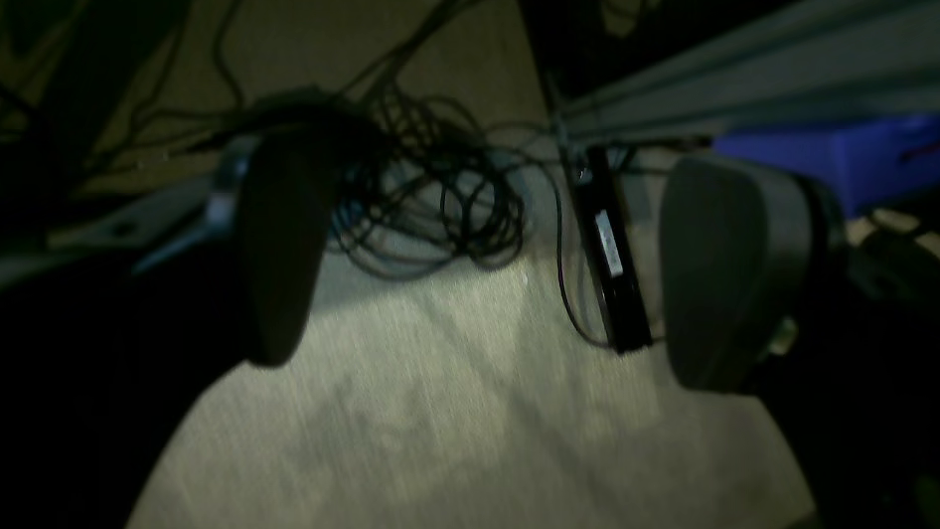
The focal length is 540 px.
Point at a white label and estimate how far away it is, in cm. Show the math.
Location: (603, 216)
Endpoints: (600, 211), (617, 276)
Size in the image = sqrt((617 - 600)**2 + (276 - 211)**2) = 67 px
Physical size ~ 11.2 cm
Distance = focal length * physical size / size in the image = 540 * 11.2 / 67 = 90.3 cm
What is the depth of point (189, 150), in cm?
86.3
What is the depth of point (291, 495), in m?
0.97
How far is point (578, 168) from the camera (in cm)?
88.3
